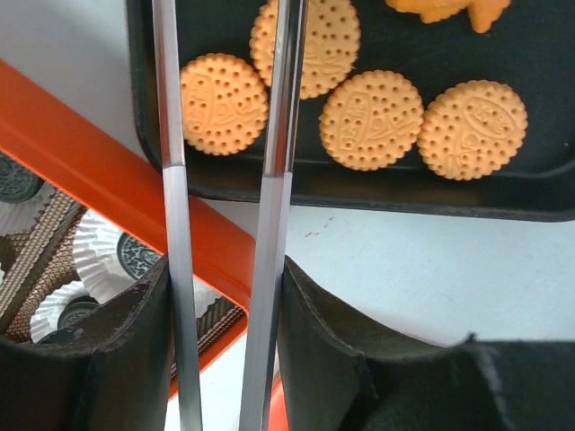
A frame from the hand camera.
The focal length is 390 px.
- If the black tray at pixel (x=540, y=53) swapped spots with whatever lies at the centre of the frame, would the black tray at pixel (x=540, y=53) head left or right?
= left
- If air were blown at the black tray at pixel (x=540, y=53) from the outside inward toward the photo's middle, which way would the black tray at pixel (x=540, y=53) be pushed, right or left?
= left
